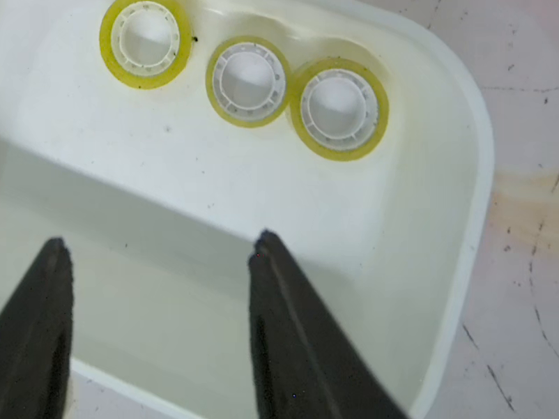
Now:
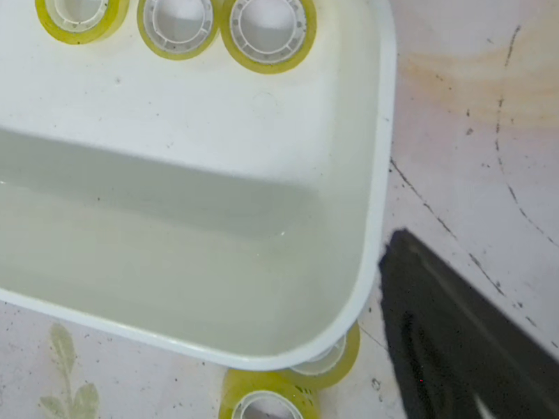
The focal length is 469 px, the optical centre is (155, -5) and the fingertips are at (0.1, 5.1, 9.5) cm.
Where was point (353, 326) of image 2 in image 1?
out of view
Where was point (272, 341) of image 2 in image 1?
out of view
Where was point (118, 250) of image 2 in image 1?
[144, 306]
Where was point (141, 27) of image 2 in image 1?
[208, 84]
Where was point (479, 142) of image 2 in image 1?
[515, 260]
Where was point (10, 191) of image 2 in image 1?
[30, 219]
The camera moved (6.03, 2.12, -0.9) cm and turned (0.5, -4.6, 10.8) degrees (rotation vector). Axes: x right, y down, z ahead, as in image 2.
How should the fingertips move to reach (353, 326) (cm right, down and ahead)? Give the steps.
Same point in image 1: out of view, so can't triangulate
Estimated depth ≈ 21.7 cm
Right of the camera ≈ 9.2 cm
Down from the camera ≈ 14.3 cm
Offset = (right, down, depth) − fingertips = (9.2, 14.3, 21.7) − (0.1, 5.1, 9.5) = (9.1, 9.2, 12.2) cm
Is that point where the fingertips would close? no
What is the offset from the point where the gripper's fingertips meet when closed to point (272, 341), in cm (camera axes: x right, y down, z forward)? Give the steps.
Same point in image 1: out of view, so can't triangulate
Estimated depth ≈ 18.0 cm
Right of the camera ≈ 4.5 cm
Down from the camera ≈ 12.4 cm
Offset = (right, down, depth) − fingertips = (4.5, 12.4, 18.0) − (0.1, 5.1, 9.5) = (4.4, 7.3, 8.5) cm
Is that point where the fingertips would close? no
